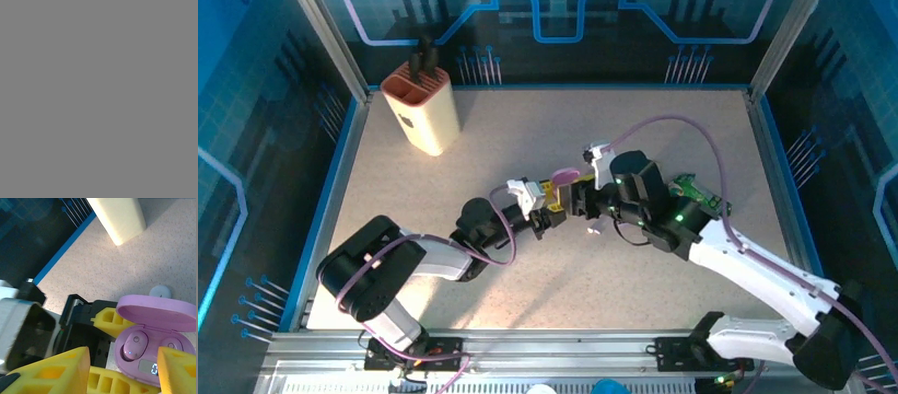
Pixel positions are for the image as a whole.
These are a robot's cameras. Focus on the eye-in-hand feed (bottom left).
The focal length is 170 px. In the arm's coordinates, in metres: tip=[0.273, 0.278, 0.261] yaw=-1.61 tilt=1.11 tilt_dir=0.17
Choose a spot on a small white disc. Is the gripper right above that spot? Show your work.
Small white disc: pixel (159, 291)
Where the gripper would land: (140, 366)
Offset right in the image ≈ -0.003 m
Offset up in the image ≈ 0.193 m
Image right, in the arm's axes = (cos(yaw), sin(yaw)) = (cos(-1.61), sin(-1.61)) = (-0.039, -0.999)
Image up, in the arm's axes = (-sin(yaw), cos(yaw)) = (0.999, -0.039)
Move = offset right × image right + offset up × image up = -0.003 × (-0.039, -0.999) + 0.193 × (0.999, -0.039) = (0.193, -0.005) m
Goal = tip + move = (0.273, 0.278) + (0.193, -0.005) = (0.466, 0.273) m
Distance to move = √(0.193² + (-0.005)²) = 0.193 m
Lined up (within 0.02 m)? 0.193 ≥ 0.02, so no
